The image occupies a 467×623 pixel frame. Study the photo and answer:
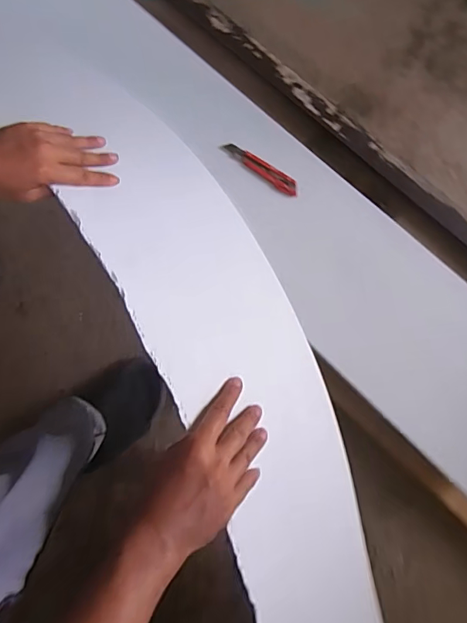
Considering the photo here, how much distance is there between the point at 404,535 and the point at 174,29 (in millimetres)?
1060

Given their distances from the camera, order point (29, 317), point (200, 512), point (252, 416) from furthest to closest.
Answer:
1. point (29, 317)
2. point (252, 416)
3. point (200, 512)

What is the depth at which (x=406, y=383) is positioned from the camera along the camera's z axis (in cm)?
95.9

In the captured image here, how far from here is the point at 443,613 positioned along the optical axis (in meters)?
0.879

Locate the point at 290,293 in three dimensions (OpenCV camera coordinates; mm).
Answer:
(131, -58, 1028)

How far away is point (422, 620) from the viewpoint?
888 mm

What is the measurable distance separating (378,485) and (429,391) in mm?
192

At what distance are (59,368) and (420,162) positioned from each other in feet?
2.702

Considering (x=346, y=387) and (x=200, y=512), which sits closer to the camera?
(x=200, y=512)

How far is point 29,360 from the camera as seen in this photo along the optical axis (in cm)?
95.4

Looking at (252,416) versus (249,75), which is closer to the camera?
(252,416)

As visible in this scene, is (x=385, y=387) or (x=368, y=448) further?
(x=385, y=387)

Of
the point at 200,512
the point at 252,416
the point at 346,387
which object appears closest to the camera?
the point at 200,512

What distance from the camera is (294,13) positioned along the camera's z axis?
0.839 meters

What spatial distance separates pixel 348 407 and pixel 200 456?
422 millimetres

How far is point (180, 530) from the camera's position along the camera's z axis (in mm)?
511

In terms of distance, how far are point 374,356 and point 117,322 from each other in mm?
529

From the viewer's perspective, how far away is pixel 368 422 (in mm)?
861

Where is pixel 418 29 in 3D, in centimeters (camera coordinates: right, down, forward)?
(40.6, -60.5, 81.5)

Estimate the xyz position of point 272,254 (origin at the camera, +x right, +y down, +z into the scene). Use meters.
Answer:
(0.090, -0.141, 1.006)

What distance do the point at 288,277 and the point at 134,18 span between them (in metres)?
0.672

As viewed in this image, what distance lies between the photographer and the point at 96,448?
0.849 metres

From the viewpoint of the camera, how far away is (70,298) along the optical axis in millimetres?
935
